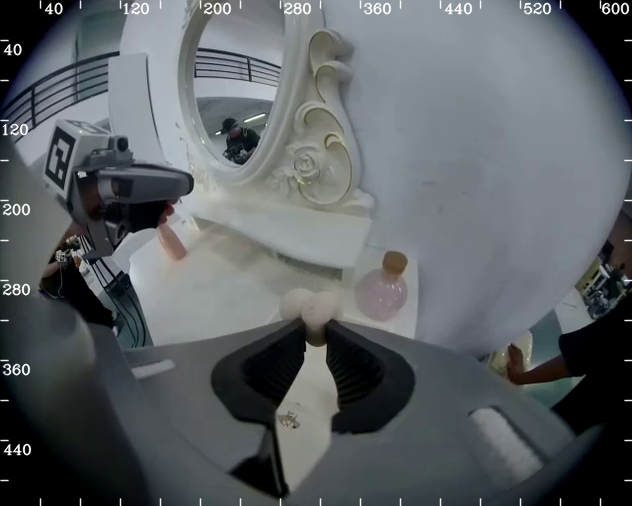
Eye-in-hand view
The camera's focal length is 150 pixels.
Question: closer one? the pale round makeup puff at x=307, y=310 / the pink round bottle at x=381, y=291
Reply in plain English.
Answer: The pale round makeup puff sits closer.

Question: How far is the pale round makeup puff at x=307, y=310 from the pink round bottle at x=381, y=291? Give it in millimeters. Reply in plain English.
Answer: Straight line: 133 millimeters.

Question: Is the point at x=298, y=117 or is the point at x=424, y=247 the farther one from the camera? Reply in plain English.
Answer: the point at x=424, y=247

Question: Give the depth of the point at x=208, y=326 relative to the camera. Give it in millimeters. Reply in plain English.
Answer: Its depth is about 226 millimeters.

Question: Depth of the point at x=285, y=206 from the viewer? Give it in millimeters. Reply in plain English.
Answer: About 341 millimeters from the camera.

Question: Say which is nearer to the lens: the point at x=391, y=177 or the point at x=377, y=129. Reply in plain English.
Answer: That would be the point at x=377, y=129.

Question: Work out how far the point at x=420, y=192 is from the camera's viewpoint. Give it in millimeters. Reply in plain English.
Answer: Maybe 222 millimeters.

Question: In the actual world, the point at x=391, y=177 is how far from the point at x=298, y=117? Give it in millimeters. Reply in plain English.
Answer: Around 190 millimeters.

